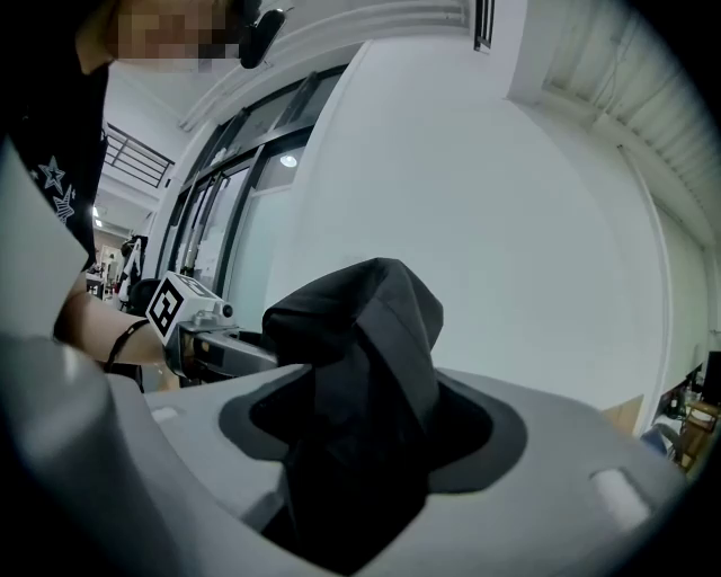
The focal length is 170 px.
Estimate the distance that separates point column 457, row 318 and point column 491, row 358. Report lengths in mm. about 175 mm
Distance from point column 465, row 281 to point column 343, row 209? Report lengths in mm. about 526 mm
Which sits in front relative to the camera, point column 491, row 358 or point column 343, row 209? point column 491, row 358
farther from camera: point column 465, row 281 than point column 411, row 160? no
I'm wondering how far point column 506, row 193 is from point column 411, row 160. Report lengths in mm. about 402 mm
